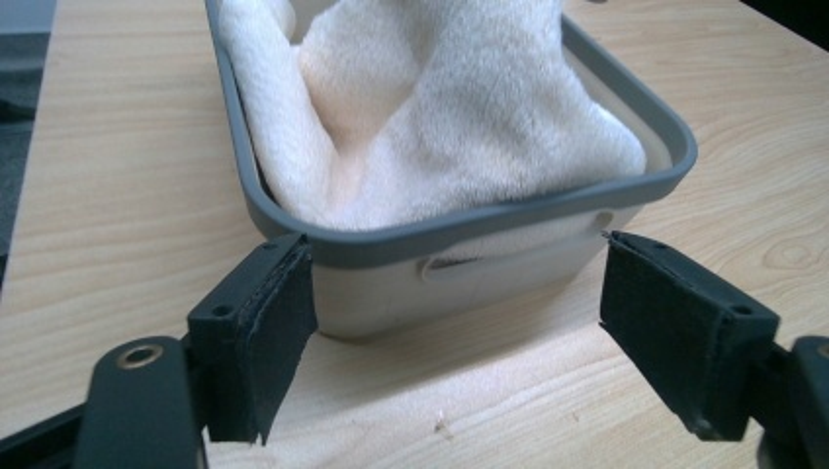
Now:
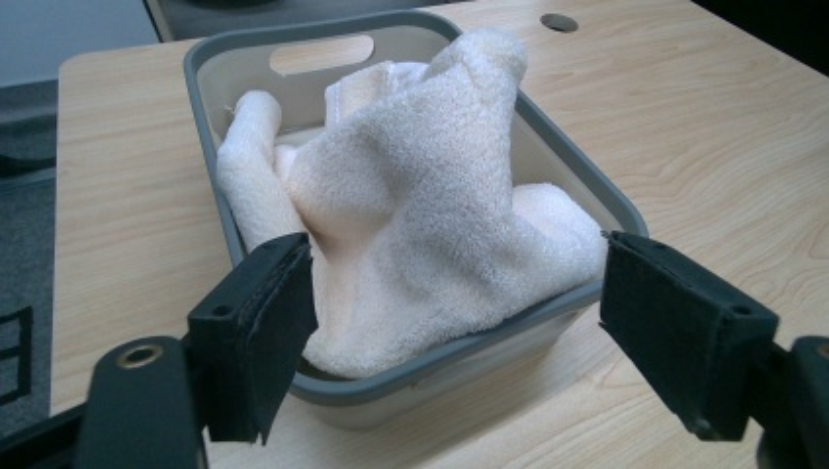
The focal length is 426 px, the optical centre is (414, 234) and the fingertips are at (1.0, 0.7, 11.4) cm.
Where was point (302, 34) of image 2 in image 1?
out of view
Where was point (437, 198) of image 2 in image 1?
[474, 31]
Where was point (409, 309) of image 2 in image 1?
[425, 183]
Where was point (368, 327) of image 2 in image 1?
[375, 201]
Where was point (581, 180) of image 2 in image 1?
[621, 98]
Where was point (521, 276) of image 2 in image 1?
[562, 134]
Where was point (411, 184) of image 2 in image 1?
[444, 21]
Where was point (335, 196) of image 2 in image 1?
[350, 65]
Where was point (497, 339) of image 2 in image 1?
[526, 219]
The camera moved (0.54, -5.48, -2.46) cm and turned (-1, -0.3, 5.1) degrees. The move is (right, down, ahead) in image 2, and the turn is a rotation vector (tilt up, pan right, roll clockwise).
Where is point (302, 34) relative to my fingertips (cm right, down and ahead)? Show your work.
Match in image 1: out of view, so can't triangulate
Estimated depth ~ 30.9 cm
Right of the camera ~ -8.2 cm
Down from the camera ~ -14.7 cm
Offset = (right, down, depth) - fingertips = (-8.2, -14.7, 30.9) - (1.0, 0.7, 11.4) = (-9.2, -15.4, 19.5) cm
Between the fingers? no
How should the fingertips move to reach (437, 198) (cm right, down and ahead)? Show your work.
Match in image 1: (474, 31)
Lens distortion: small
Without the rotation = (474, 31) rotated by (1, 0.3, -5.1) degrees = (458, 17)
Parallax in y = 17 - 198 = -181 px
Pixels from centre = 17 - 234 = -217 px
Depth = (focal length * move down - pixels from centre * move ahead) / parallax = (426 * (-5.48) - (-217) * (-2.46)) / (-181) = (-2334.48 - 533.82) / (-181) = -2868.3 / (-181) = 15.8 cm
Right of the camera = (x - centre x) * depth / focal length = (437 - 414) * 15.8 / 426 = 0.9 cm
Down from the camera = (y - centre y) * depth / focal length = (198 - 234) * 15.8 / 426 = -1.3 cm
Offset = (right, down, depth) - fingertips = (0.9, -1.3, 15.8) - (1.0, 0.7, 11.4) = (-0.1, -2.0, 4.4) cm
Between the fingers? no
